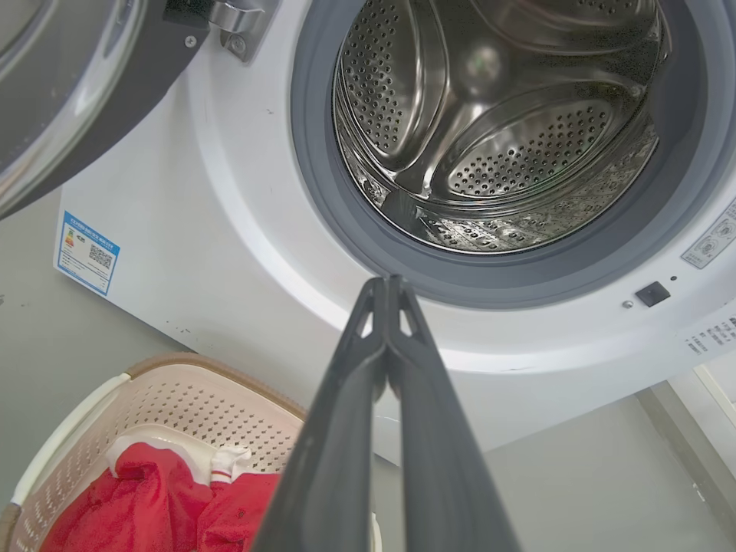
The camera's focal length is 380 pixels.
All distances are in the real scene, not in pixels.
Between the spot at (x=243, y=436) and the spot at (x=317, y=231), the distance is 28.2 centimetres.
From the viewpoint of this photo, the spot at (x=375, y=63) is 62.7 centimetres away.
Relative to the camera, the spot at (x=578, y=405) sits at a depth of 42.9 centimetres.
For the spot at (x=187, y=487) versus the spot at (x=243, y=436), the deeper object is the spot at (x=243, y=436).
